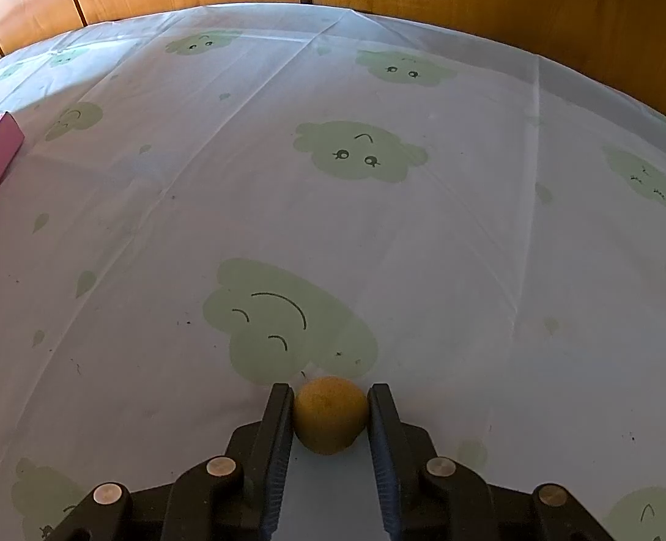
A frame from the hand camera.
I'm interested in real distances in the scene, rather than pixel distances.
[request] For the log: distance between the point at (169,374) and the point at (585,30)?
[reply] approx 0.379 metres
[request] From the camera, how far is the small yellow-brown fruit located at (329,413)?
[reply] Estimated at 0.105 metres.
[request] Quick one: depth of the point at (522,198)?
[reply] It's about 0.165 metres away.
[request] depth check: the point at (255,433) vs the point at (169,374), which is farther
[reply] It would be the point at (169,374).
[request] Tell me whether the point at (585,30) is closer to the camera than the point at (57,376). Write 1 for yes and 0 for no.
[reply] 0
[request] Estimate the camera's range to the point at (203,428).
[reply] It's roughly 0.114 metres from the lens.
